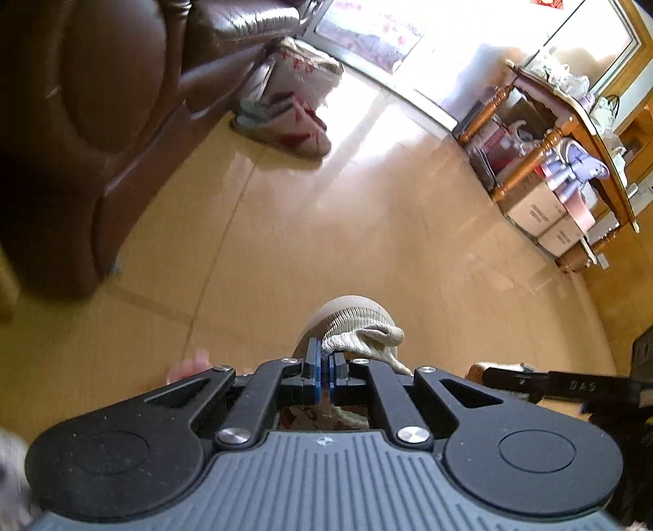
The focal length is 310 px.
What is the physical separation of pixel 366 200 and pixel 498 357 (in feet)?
1.739

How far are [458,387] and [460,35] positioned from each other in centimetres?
229.3

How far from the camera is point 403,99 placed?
72.21 inches

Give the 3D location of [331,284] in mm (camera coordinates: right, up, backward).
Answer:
(12, -22, -526)

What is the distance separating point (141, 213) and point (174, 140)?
0.142m

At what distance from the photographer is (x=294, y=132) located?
0.678 meters

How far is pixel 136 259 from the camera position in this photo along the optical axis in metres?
0.371

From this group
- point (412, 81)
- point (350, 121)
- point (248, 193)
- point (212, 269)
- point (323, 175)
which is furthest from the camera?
point (412, 81)

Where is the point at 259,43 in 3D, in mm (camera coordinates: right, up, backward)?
(-147, 525, -544)

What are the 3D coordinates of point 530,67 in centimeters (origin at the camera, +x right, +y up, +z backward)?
(140.9, 139.5, -136.1)

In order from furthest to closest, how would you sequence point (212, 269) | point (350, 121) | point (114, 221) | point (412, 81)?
point (412, 81), point (350, 121), point (212, 269), point (114, 221)

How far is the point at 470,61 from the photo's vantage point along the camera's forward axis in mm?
1560

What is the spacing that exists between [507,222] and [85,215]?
1721 mm

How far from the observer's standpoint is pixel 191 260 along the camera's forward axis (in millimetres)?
417

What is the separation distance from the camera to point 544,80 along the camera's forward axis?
1.076m

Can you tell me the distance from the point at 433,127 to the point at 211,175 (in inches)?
69.66

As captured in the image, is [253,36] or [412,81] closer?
[253,36]

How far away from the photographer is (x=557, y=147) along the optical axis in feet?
3.748

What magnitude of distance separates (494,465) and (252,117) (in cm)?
78.0

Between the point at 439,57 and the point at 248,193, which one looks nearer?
the point at 248,193

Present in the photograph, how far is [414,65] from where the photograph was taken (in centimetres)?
168.7

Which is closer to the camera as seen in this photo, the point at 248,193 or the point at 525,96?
the point at 248,193

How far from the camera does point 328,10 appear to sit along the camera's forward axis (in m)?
1.456
